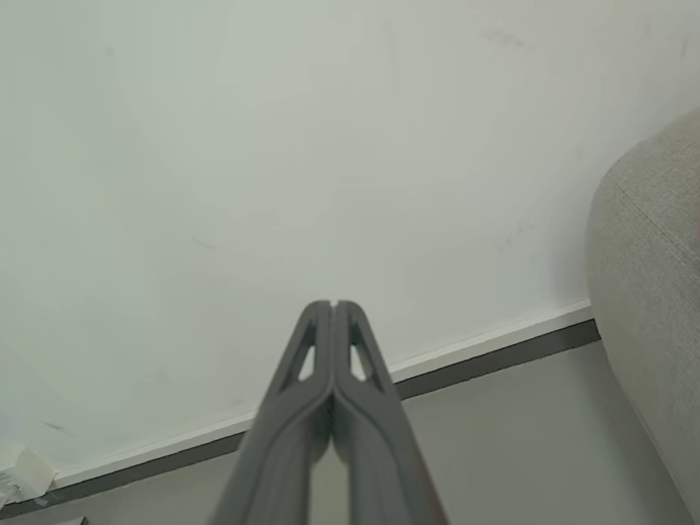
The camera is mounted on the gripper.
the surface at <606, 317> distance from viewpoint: 45 cm
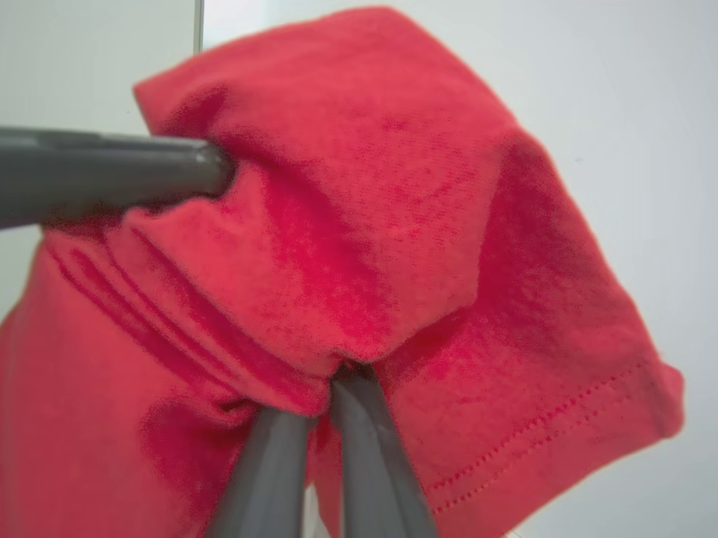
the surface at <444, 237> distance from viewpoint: 8 cm
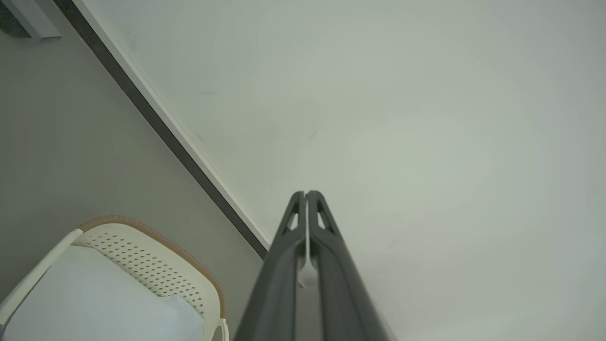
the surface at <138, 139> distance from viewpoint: 57 cm
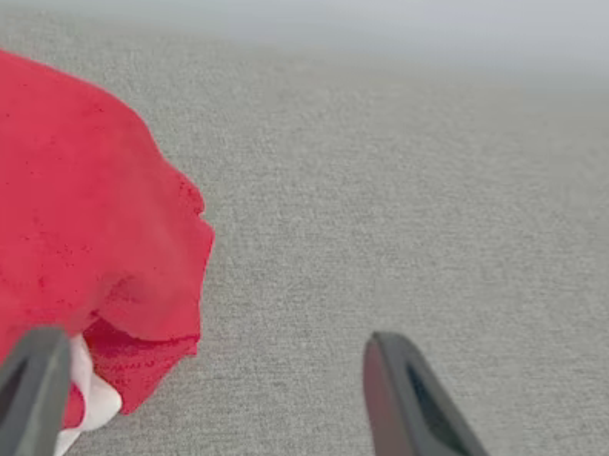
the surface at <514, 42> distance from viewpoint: 59 cm
